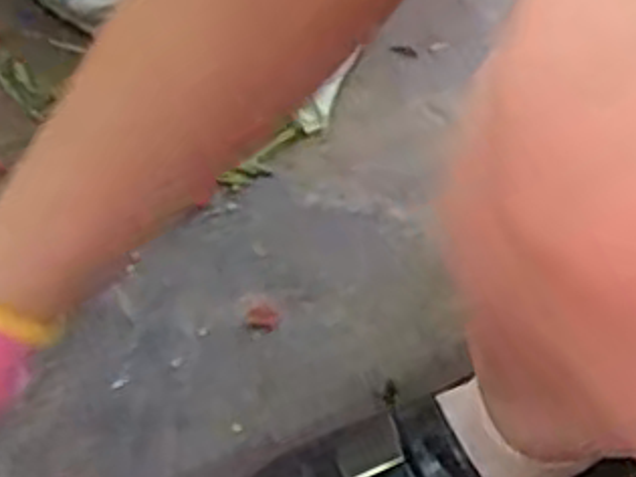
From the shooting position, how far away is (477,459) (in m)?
0.522

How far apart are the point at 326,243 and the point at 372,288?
45 mm

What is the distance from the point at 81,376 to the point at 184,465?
78 millimetres

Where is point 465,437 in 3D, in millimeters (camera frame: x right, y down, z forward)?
(67, 91, 533)

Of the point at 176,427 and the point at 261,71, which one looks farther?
the point at 176,427

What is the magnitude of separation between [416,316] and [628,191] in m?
0.488

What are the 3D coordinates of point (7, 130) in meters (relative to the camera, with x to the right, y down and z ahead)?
(-0.206, -0.072, 0.757)

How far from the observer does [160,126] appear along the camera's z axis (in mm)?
401

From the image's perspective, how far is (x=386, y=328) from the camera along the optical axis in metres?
0.672

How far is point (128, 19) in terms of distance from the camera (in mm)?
391

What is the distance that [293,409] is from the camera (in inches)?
25.06

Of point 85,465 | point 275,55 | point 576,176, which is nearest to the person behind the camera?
point 576,176

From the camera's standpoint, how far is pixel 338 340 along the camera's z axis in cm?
66.7

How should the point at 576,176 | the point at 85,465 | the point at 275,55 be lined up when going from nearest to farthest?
the point at 576,176, the point at 275,55, the point at 85,465

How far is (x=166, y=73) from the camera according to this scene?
0.393 metres

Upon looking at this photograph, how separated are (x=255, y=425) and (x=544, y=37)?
0.447 metres

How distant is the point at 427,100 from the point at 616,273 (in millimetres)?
640

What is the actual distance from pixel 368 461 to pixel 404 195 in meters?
0.229

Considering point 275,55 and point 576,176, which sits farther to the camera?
point 275,55

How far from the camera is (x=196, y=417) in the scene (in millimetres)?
629

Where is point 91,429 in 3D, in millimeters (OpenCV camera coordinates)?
(-122, 103, 613)

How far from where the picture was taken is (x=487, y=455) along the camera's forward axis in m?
0.519
